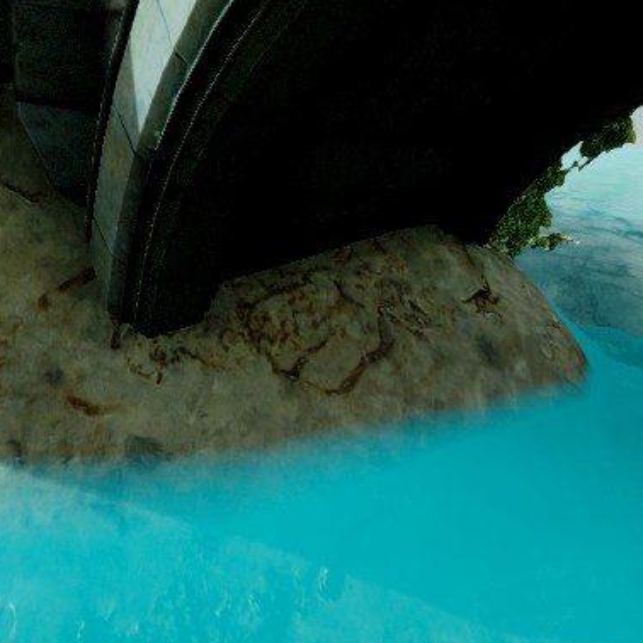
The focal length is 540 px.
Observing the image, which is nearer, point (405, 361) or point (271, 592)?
point (271, 592)

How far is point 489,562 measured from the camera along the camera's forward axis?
4.01 metres

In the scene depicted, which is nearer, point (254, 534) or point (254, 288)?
point (254, 534)

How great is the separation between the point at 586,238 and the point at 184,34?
96.9ft

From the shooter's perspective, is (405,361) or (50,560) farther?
(405,361)

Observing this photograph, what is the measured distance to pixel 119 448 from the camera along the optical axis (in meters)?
3.69

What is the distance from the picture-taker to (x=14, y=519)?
3.38 meters

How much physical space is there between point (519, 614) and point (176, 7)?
165 inches

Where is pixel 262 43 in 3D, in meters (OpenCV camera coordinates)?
(-0.25, -1.20, 2.26)

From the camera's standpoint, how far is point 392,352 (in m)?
4.70

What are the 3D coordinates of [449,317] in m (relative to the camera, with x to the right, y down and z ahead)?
(1.21, -0.05, 5.06)

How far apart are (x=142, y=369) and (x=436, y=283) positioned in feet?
9.14

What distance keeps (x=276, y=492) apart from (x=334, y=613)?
0.79 m

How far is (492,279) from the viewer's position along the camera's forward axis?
5.71m

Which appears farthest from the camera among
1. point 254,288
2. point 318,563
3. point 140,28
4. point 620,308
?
point 620,308

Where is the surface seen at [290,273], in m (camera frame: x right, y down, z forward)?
(-0.27, -0.44, 4.78)

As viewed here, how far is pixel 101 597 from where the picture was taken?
326cm

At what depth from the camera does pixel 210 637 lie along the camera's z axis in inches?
128

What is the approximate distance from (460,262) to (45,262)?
374 centimetres

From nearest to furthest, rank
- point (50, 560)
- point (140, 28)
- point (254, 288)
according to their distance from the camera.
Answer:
point (140, 28), point (50, 560), point (254, 288)

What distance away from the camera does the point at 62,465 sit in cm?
357

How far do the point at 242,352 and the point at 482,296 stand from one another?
250 centimetres

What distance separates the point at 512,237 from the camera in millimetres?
6117
